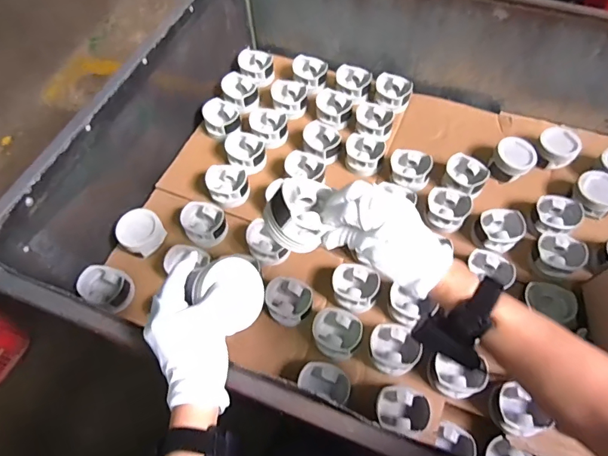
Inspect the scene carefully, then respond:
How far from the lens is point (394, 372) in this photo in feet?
2.121

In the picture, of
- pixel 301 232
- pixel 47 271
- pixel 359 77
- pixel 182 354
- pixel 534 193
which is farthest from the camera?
pixel 359 77

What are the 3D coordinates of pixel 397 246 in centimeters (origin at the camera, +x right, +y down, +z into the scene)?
(9.1, 1.8, 42.0)

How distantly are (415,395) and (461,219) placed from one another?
313mm

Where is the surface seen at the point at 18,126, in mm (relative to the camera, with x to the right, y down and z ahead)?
(-1033, -367, 1572)

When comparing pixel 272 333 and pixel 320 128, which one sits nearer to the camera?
pixel 272 333

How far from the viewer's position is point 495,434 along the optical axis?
24.64 inches

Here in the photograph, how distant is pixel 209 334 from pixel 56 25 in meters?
2.223

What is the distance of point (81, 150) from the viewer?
0.658m

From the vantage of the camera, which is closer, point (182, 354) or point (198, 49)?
point (182, 354)

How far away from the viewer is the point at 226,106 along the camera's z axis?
91.4 cm

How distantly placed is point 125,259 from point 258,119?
0.378 m

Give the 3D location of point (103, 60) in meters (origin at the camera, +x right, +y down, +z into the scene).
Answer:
(-0.769, -0.645, 1.670)

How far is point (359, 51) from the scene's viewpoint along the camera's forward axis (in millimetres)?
953

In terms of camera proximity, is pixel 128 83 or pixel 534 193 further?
pixel 534 193

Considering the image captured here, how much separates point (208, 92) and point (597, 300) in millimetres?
807

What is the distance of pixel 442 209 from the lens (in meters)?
0.769

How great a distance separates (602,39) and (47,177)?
92.2cm

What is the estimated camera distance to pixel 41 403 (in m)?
1.175

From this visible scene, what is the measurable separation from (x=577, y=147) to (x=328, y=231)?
0.612 metres

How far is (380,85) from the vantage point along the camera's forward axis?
0.930 metres

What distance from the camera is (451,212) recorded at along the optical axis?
29.99 inches

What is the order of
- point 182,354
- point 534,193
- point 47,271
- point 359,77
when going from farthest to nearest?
point 359,77, point 534,193, point 47,271, point 182,354
